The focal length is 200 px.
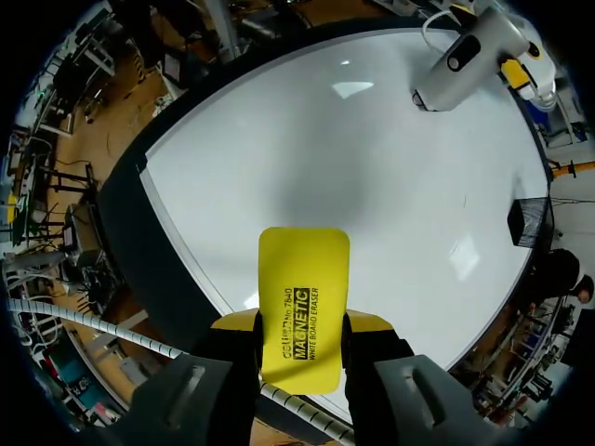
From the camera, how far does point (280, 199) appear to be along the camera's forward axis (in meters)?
0.20

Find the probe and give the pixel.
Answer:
(465, 60)

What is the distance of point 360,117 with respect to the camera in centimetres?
20.1

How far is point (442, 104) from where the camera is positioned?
0.20 m

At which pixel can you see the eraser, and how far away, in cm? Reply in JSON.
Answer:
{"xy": [302, 297], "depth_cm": 9.0}

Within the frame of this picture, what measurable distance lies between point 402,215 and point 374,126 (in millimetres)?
110

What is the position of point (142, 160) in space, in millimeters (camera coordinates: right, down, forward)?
(-226, -95, 196)

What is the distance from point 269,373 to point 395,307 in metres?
0.18

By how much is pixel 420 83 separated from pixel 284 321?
13.83 inches

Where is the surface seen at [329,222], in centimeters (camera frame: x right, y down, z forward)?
(2.8, -0.5, 20.4)

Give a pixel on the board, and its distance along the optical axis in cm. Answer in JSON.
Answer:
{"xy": [353, 167], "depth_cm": 20.2}

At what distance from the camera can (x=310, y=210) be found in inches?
7.98

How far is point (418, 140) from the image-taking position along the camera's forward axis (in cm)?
20.3

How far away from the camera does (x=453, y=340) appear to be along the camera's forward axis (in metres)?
0.21

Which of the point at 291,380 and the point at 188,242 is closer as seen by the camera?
the point at 291,380

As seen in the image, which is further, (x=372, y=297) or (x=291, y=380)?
(x=372, y=297)

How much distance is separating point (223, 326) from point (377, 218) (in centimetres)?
18.2

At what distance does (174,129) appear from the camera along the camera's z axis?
196 mm

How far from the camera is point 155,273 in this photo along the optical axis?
0.20 m
